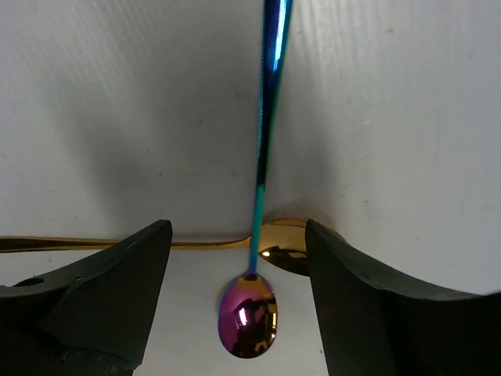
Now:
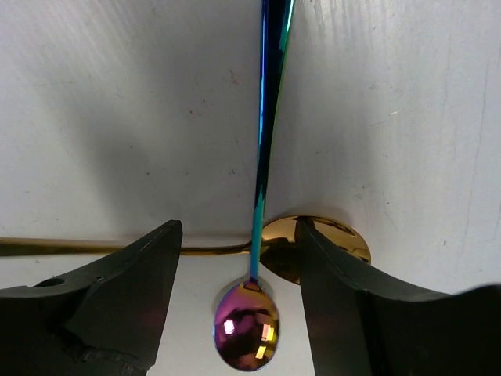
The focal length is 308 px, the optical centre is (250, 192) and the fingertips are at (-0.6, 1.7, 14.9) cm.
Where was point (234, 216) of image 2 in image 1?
[234, 214]
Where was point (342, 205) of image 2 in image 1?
[328, 203]
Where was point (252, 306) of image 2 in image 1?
[253, 296]
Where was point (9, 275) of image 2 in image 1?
[6, 270]
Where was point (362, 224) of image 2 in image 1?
[346, 221]
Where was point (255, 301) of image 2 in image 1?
[256, 290]
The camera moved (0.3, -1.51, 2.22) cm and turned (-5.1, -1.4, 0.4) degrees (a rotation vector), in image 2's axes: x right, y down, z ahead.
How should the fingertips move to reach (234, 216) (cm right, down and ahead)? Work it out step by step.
Match in image 1: (234, 214)
Lens distortion: small
Without the rotation = (234, 214) rotated by (5.1, 1.4, -0.4) degrees = (242, 187)
Shift in y = 187 - 216 = -29 px
Pixels from centre = 187 - 192 = -5 px
Depth = (focal length * move down - pixels from centre * move ahead) / shift = (308 * (-1.51) - (-5) * 2.22) / (-29) = (-465.08 - (-11.1)) / (-29) = -453.98 / (-29) = 15.7 cm
Right of the camera = (x - centre x) * depth / focal length = (234 - 250) * 15.7 / 308 = -0.8 cm
Down from the camera = (y - centre y) * depth / focal length = (216 - 192) * 15.7 / 308 = 1.2 cm
Offset = (right, down, depth) - fingertips = (-0.8, 1.2, 15.7) - (-0.6, 1.7, 14.9) = (-0.2, -0.5, 0.8) cm
Is that point where the fingertips would close? maybe
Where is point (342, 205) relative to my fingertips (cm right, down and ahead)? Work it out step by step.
Match in image 1: (328, 203)
Lens distortion: small
Without the rotation = (328, 203) rotated by (5.1, 1.4, -0.4) degrees = (336, 175)
Shift in y = 175 - 205 = -30 px
Pixels from centre = 175 - 192 = -17 px
Depth = (focal length * move down - pixels from centre * move ahead) / shift = (308 * (-1.51) - (-17) * 2.22) / (-30) = (-465.08 - (-37.74)) / (-30) = -427.34 / (-30) = 14.2 cm
Right of the camera = (x - centre x) * depth / focal length = (342 - 250) * 14.2 / 308 = 4.2 cm
Down from the camera = (y - centre y) * depth / focal length = (205 - 192) * 14.2 / 308 = 0.6 cm
Offset = (right, down, depth) - fingertips = (4.2, 0.6, 14.2) - (-0.6, 1.7, 14.9) = (4.8, -1.1, -0.7) cm
Is that point where the fingertips would close? maybe
